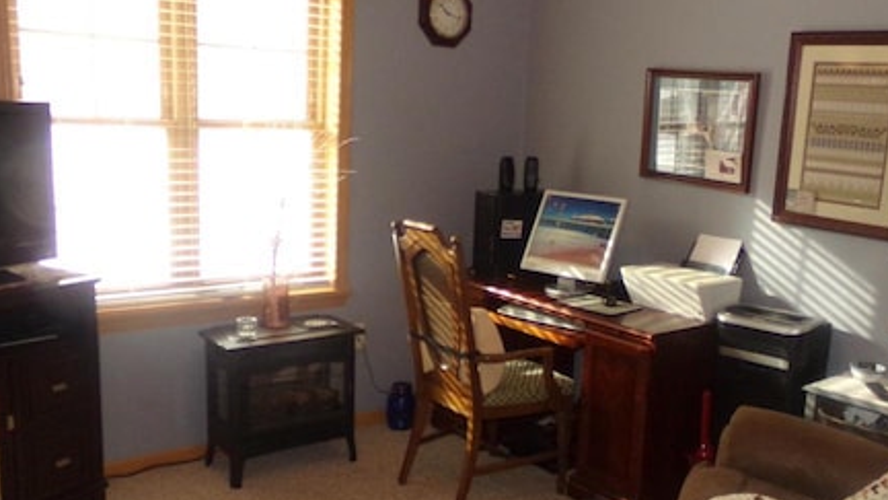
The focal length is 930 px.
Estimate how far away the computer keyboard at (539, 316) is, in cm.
357.4
